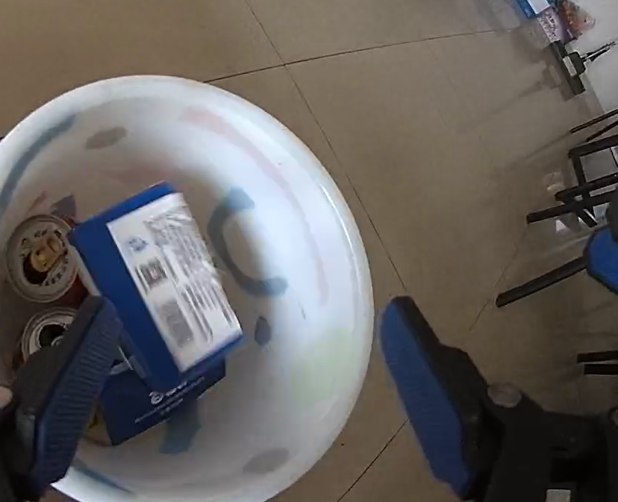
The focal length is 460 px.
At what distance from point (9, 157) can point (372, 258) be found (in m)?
0.621

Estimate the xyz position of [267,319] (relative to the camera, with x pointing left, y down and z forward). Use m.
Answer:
(0.024, 0.042, 0.277)

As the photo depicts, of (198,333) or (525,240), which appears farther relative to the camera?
(525,240)

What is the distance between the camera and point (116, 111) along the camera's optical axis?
17.9 cm

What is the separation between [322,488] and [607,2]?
3.173 meters

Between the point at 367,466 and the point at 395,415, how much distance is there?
0.094 meters

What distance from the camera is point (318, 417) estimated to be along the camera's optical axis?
0.197m

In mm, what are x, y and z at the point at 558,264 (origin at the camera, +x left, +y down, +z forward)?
(-786, 65, 1291)

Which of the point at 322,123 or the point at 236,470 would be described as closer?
the point at 236,470

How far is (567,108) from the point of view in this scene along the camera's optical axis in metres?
2.076

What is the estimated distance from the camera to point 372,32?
0.923 m

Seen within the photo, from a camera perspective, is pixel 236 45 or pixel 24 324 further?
pixel 236 45

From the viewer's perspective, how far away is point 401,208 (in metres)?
0.804

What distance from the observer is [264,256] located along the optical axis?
10.67 inches

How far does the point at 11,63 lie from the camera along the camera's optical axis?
40.9 centimetres

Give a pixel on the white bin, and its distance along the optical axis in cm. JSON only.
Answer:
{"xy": [342, 257], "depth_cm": 22.9}

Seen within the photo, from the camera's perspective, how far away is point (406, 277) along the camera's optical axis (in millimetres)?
766

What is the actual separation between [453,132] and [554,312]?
0.609 metres
